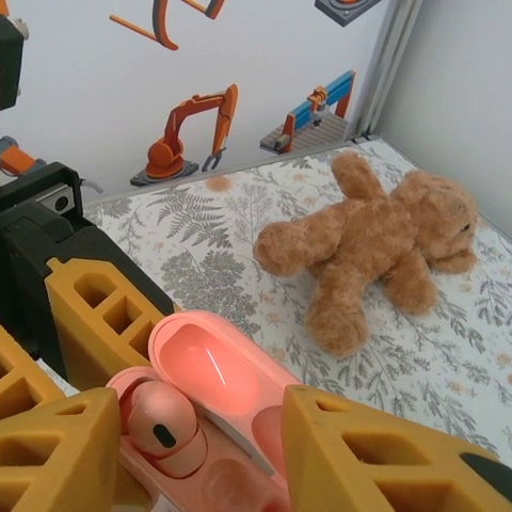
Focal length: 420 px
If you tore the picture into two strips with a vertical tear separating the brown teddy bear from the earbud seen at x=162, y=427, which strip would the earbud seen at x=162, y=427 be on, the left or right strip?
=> left
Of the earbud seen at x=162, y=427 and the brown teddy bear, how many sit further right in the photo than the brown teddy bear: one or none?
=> none
